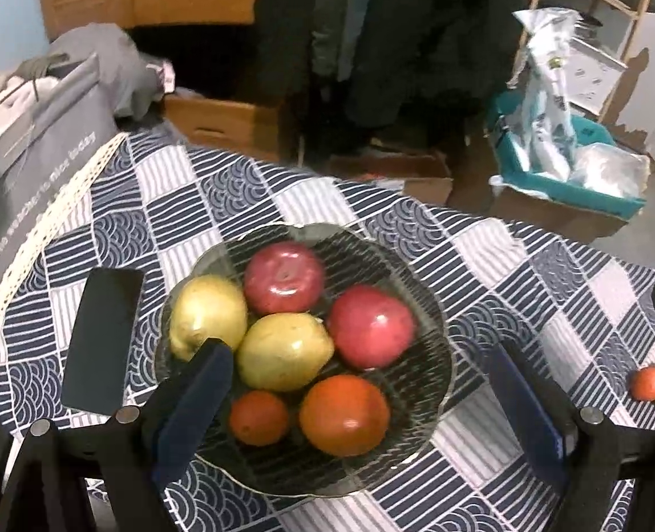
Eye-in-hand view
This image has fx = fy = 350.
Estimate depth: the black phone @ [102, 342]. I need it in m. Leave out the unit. 0.286
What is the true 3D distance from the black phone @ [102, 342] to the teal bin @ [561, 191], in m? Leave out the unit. 0.701
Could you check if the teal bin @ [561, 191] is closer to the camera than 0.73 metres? yep
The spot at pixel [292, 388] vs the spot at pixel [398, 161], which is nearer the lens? spot at pixel [292, 388]
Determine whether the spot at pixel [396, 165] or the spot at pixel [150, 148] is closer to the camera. spot at pixel [150, 148]
